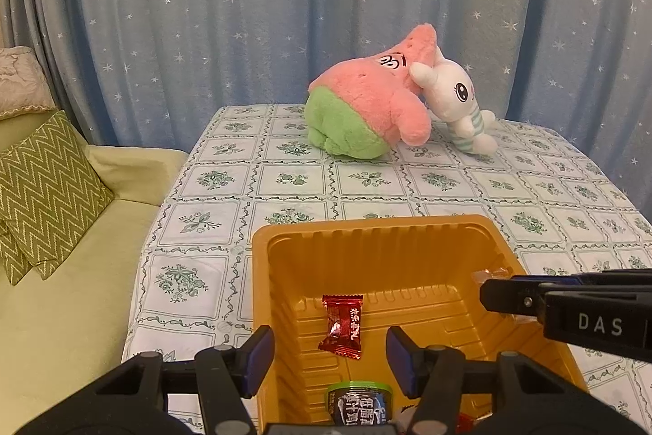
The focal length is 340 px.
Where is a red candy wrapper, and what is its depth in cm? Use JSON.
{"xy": [341, 341], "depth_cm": 25.9}
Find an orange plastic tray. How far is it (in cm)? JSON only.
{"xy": [412, 268], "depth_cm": 29.6}
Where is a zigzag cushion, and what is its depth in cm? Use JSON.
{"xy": [48, 168], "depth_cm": 68.1}
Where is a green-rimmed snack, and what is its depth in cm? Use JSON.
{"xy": [352, 402], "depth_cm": 21.3}
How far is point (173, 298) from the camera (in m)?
0.280
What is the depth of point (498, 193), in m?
0.429
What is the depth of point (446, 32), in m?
0.623
